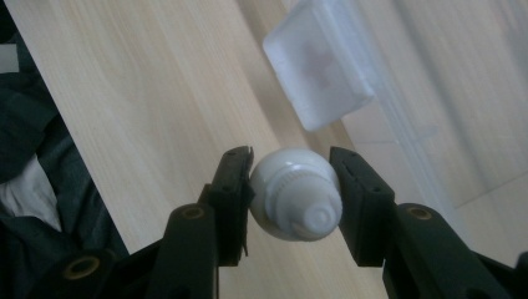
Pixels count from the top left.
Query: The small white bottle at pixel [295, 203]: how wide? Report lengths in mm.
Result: about 26 mm
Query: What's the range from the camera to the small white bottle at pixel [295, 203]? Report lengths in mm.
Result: about 75 mm
